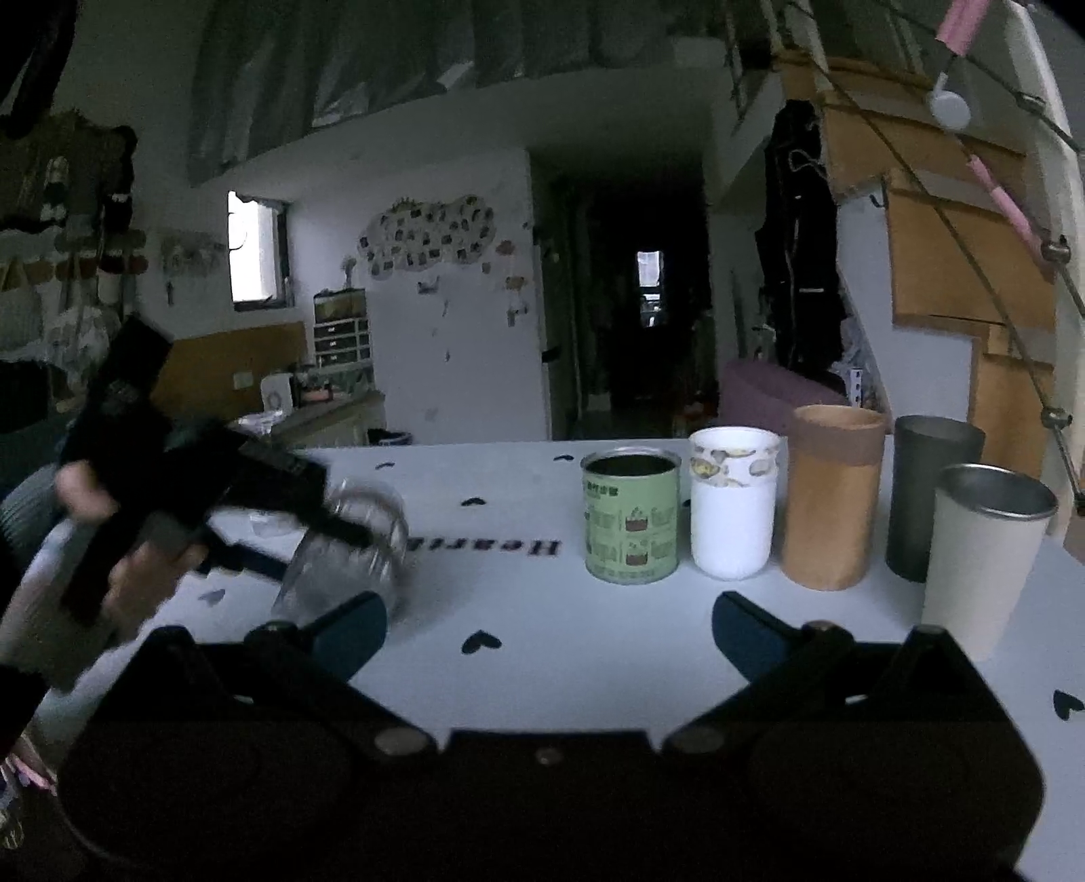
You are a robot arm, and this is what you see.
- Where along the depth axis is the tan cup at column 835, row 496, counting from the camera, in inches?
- 11 inches.
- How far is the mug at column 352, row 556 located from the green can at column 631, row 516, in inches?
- 7 inches.
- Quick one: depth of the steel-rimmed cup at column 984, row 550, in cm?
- 18 centimetres.
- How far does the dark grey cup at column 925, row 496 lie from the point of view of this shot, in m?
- 0.27 metres.
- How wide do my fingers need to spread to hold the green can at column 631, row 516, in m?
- 0.06 metres.
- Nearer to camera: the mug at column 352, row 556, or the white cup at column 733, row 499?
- The mug.
